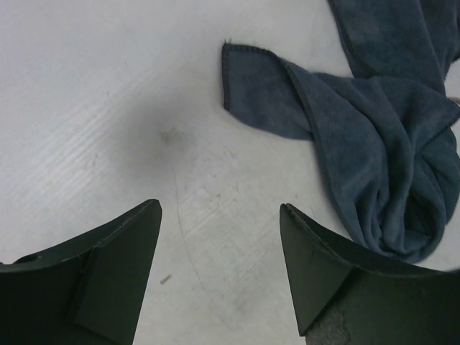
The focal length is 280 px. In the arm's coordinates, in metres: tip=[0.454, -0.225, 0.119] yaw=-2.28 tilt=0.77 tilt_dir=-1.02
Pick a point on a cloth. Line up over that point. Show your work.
Cloth: pixel (377, 125)
Going straight down, the gripper lands at: (191, 177)
Gap right in the image ≈ 0.178 m
Gap up in the image ≈ 0.046 m
Image right, in the arm's axes = (cos(yaw), sin(yaw)) = (cos(-2.28), sin(-2.28)) = (-0.651, -0.759)
Image up, in the arm's axes = (-sin(yaw), cos(yaw)) = (0.759, -0.651)
Move = gap right × image right + gap up × image up = 0.178 × (-0.651, -0.759) + 0.046 × (0.759, -0.651) = (-0.081, -0.165) m
Goal = tip + move = (0.454, -0.225) + (-0.081, -0.165) = (0.373, -0.390) m
Length of the move = √((-0.081)² + (-0.165)²) = 0.184 m
Already lined up (within 0.02 m)? 0.184 ≥ 0.02, so no
